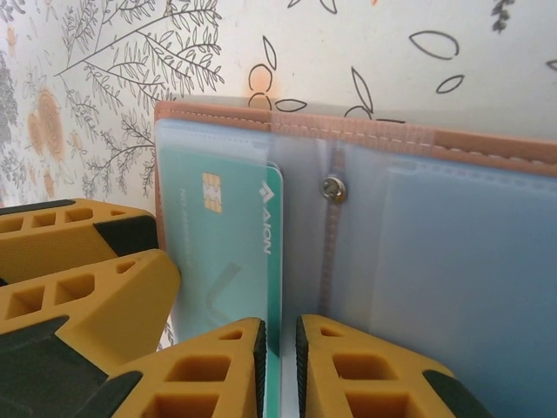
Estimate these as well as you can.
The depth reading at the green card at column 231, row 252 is 11 cm.
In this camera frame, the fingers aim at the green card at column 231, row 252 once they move up.
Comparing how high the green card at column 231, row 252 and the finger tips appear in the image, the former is higher.
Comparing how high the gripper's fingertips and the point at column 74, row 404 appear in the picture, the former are higher.
